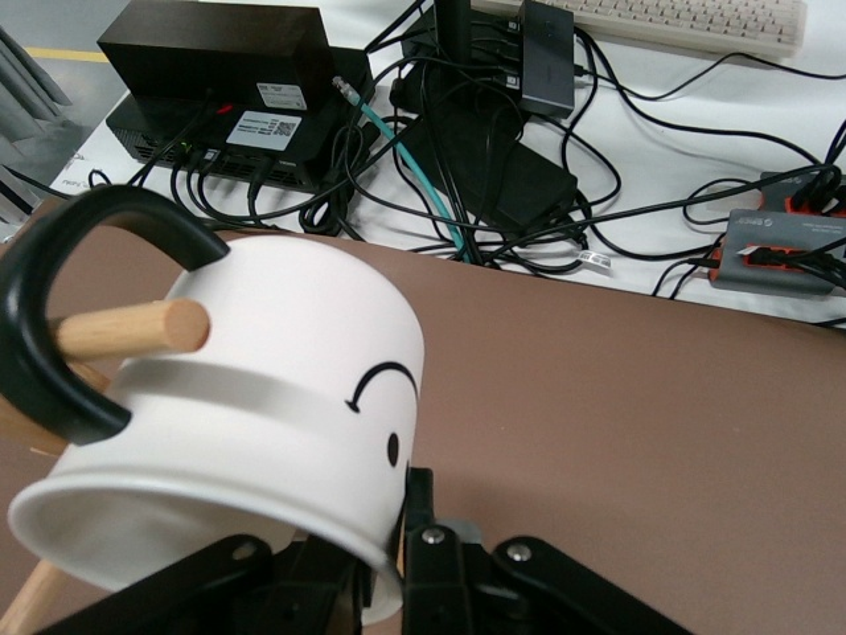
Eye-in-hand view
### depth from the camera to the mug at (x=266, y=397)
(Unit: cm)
roughly 11.2cm

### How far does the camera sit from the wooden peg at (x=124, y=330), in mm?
roughly 92mm

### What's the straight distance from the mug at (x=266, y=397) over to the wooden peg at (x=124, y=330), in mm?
roughly 31mm

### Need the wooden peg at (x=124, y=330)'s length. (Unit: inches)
roughly 1.1in

